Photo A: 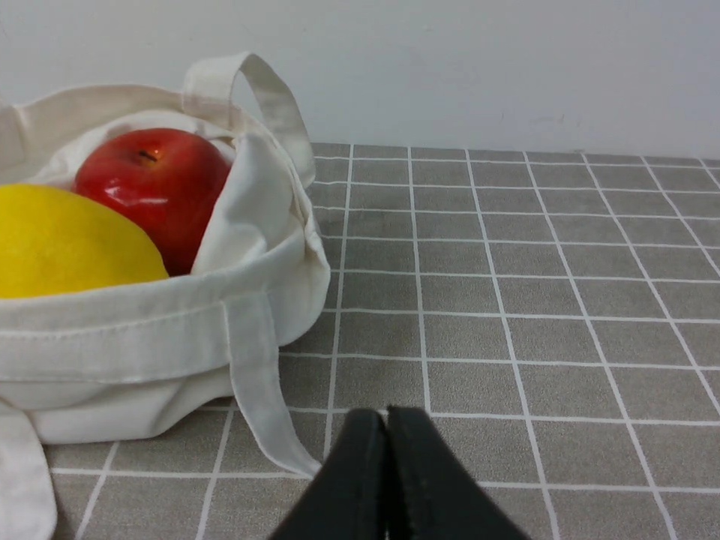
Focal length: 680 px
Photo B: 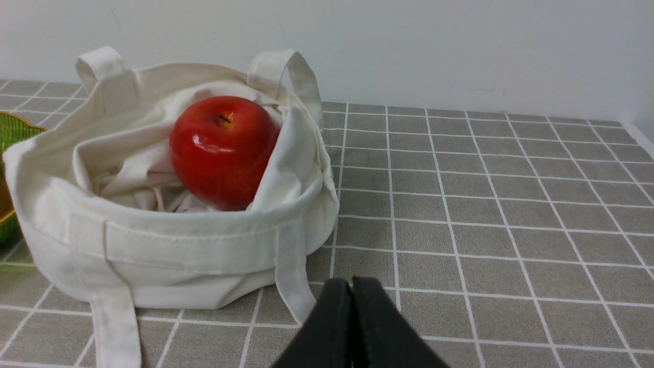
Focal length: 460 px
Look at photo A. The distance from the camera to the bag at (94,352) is 258 millimetres.
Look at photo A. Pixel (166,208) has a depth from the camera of 300 millimetres.
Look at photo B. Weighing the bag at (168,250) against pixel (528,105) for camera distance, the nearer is the bag at (168,250).
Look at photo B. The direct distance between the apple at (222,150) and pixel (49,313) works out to 160 millimetres.
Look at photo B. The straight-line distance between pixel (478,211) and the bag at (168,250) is 273 millimetres.
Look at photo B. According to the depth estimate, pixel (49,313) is 312 millimetres from the camera.
